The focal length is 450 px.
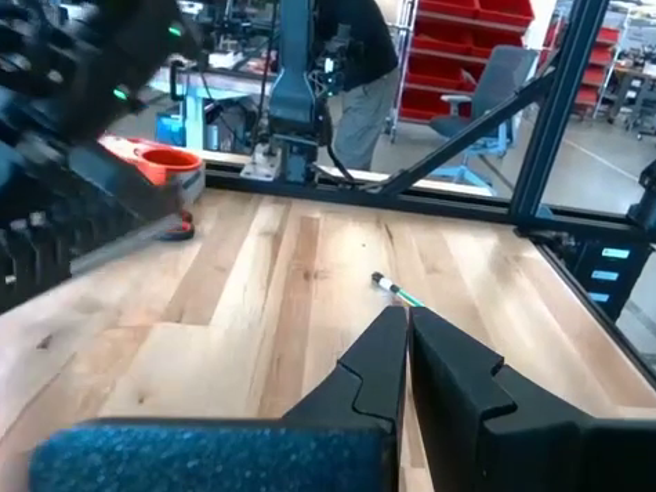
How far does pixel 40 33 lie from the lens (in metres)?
0.252

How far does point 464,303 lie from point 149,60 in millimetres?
368

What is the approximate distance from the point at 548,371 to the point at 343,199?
1.287 feet

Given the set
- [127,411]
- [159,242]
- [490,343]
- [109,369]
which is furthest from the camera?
[159,242]

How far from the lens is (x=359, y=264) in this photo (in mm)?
529

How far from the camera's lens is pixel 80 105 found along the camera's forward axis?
281 mm

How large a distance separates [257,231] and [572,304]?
0.390 metres

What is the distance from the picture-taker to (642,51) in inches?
156.64

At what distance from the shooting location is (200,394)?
33.0 cm

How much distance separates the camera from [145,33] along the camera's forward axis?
0.986 ft

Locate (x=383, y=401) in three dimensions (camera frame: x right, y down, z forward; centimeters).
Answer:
(0.8, 2.1, 6.0)

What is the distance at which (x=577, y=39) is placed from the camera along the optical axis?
1.877ft

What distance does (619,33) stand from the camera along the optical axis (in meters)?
4.001

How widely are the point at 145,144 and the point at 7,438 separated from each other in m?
0.444

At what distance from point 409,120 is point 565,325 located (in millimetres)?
3407

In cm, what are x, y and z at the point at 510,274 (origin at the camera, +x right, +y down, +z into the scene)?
(23.1, 3.6, 54.9)

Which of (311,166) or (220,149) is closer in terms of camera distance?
(311,166)

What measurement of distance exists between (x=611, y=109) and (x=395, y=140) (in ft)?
7.950

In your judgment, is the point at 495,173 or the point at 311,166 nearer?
the point at 311,166

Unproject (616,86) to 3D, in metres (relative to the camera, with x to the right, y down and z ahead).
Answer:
(2.843, -1.573, 4.178)

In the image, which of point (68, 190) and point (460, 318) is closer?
point (68, 190)

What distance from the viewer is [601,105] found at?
4.290 meters

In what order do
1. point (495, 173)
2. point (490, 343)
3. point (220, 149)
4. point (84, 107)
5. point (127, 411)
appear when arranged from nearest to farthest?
point (84, 107) < point (127, 411) < point (490, 343) < point (220, 149) < point (495, 173)
